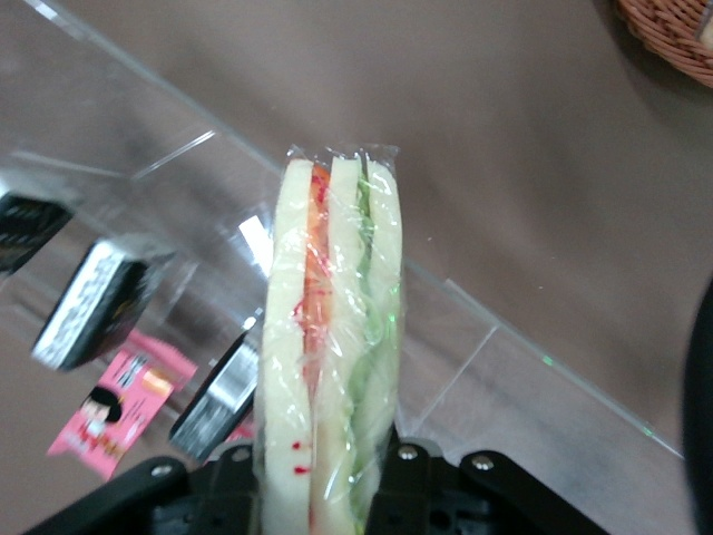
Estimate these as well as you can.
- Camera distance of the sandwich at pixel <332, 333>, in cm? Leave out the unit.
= 11.3
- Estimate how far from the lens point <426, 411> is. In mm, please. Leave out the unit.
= 230
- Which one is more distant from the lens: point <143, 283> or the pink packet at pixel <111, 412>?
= pink packet at pixel <111, 412>
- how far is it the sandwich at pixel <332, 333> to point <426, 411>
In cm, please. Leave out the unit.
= 13.8
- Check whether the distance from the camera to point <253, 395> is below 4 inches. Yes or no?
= No.
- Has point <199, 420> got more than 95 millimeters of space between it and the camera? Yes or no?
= Yes.
